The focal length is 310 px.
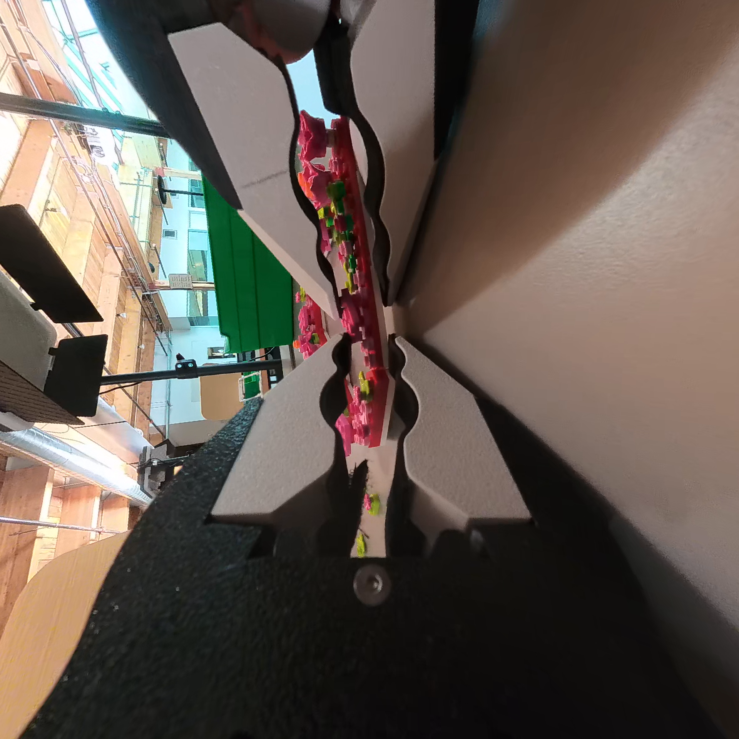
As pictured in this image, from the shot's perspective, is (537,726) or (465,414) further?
(465,414)

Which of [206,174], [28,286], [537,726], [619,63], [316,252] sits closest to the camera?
[537,726]

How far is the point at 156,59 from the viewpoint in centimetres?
7.6

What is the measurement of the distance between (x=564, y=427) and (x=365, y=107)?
0.10 metres

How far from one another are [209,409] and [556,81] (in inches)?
77.80

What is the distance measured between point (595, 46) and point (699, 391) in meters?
0.07

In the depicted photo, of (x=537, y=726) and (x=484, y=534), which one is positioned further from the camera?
(x=484, y=534)

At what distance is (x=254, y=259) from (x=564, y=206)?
0.41 m

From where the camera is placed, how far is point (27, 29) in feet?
12.51

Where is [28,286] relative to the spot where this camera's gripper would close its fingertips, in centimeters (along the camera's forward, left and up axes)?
(34.8, 55.1, 11.8)

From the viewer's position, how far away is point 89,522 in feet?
14.24

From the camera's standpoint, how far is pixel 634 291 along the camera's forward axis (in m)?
0.06

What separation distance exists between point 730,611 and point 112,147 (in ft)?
23.48

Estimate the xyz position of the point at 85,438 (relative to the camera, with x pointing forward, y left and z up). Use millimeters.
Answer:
(3927, 3600, -870)

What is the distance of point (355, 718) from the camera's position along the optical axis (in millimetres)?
38

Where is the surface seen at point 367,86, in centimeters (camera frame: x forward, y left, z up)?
(8.9, 0.0, 8.1)

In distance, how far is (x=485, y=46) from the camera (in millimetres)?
90

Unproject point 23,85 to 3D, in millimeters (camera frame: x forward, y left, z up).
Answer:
(4078, 4554, 3739)

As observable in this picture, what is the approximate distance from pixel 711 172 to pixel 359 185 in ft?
0.42

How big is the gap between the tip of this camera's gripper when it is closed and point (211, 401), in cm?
188.5

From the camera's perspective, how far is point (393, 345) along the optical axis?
4.97 inches

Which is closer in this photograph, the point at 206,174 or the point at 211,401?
the point at 206,174

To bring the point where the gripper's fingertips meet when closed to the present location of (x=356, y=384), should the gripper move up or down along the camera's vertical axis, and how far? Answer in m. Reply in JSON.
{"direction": "down", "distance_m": 0.025}

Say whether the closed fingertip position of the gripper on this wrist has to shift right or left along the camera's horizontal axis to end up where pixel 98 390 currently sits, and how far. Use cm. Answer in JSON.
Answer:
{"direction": "left", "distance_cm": 48.0}

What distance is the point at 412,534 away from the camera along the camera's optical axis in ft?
0.49

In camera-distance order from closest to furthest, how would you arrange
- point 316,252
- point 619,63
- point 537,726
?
point 537,726 → point 619,63 → point 316,252

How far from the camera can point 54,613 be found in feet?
1.27
